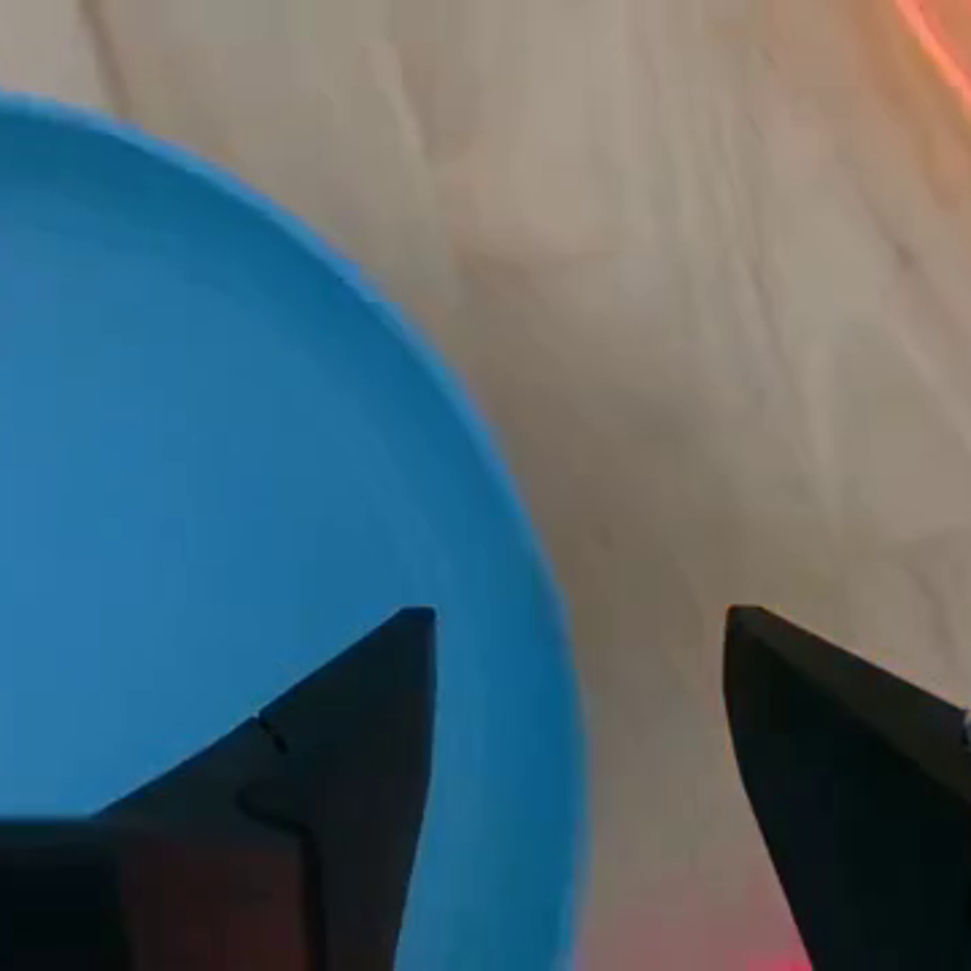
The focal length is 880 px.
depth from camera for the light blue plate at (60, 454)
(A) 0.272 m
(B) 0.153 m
B
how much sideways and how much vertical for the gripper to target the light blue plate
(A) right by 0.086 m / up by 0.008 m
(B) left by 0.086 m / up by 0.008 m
B
